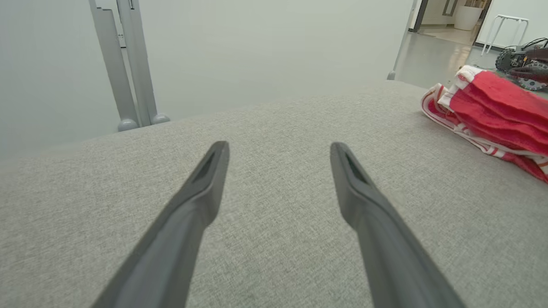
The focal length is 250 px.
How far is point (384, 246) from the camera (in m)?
0.07
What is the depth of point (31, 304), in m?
0.12
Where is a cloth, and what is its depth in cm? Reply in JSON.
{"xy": [523, 131], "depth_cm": 25.6}
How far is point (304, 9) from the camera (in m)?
0.69
